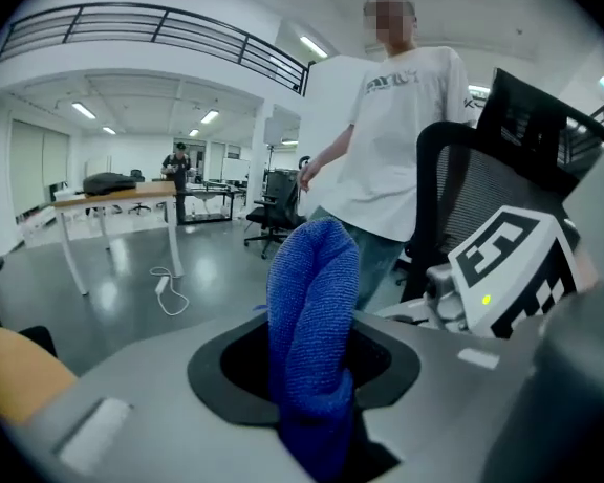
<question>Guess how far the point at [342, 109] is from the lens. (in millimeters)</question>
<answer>Roughly 2273 mm.</answer>
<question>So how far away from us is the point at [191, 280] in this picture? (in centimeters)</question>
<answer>Roughly 121.2 cm.</answer>
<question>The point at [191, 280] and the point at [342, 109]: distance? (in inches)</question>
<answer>Roughly 133.7 in.</answer>
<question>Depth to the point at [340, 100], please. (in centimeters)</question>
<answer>Roughly 224.3 cm.</answer>
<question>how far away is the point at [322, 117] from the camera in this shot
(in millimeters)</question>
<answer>Roughly 2590 mm.</answer>
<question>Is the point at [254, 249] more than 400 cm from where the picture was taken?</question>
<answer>Nope.</answer>
